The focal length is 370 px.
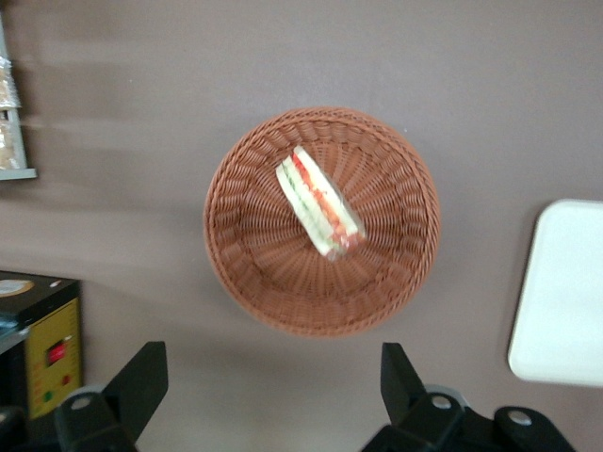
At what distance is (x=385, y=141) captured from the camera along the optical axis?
42.6cm

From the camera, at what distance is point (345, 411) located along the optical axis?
572 millimetres

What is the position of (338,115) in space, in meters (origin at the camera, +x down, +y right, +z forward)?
(-0.134, 0.040, 0.422)

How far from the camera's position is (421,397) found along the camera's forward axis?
0.11 metres

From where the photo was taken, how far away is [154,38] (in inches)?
18.40

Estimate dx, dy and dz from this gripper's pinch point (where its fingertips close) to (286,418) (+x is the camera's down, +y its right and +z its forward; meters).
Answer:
(0.247, -0.015, 0.416)

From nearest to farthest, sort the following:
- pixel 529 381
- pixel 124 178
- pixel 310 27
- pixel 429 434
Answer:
pixel 429 434 < pixel 310 27 < pixel 124 178 < pixel 529 381

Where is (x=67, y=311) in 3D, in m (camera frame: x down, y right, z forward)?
(0.114, -0.336, 0.515)

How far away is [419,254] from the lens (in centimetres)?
46.4

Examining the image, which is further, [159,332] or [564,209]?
[159,332]

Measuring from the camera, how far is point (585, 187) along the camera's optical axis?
0.48 m

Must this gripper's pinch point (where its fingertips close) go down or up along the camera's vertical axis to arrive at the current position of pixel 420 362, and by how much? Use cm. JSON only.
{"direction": "down", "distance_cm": 14.5}

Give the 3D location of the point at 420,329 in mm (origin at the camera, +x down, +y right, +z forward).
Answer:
(145, 172, 536)

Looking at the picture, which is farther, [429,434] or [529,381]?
[529,381]

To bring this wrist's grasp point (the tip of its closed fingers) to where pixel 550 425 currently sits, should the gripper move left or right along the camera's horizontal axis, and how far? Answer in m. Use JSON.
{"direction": "right", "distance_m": 0.076}

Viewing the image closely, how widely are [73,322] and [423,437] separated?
57.9cm

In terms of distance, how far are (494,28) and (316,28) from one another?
0.720ft

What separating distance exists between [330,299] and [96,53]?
0.45 m

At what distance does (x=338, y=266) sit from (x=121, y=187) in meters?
0.32

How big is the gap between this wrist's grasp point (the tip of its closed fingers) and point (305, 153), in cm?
32.0

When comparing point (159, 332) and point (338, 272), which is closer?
point (338, 272)

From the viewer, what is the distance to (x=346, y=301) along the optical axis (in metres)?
0.51

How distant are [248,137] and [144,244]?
0.23m

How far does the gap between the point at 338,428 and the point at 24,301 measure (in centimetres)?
48.2

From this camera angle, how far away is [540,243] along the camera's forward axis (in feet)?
1.63

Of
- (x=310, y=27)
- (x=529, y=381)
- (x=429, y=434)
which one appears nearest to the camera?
(x=429, y=434)

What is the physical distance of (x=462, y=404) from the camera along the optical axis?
4.17 inches
